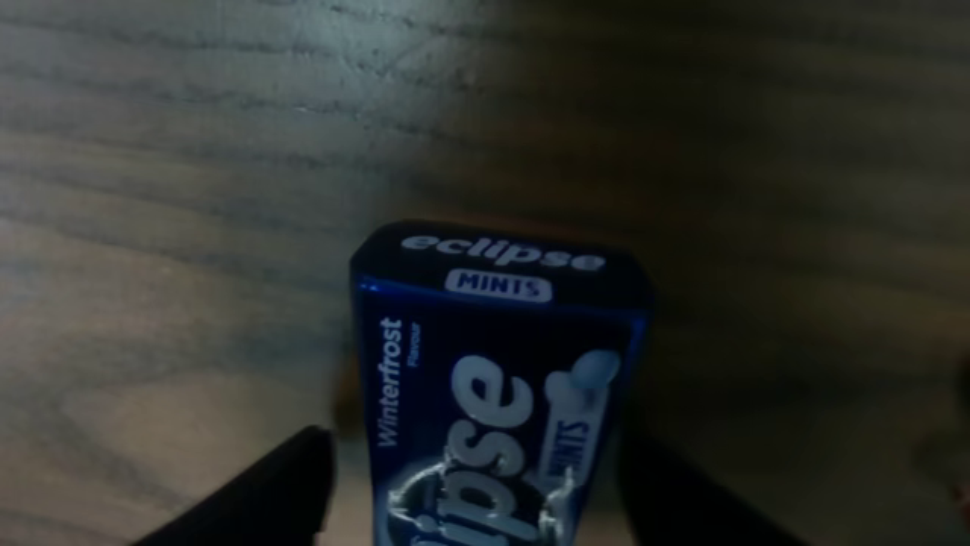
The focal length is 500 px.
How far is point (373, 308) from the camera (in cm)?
6.8
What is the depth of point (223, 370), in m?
0.100
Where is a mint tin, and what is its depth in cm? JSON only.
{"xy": [500, 378], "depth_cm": 6.9}
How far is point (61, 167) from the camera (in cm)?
8.5
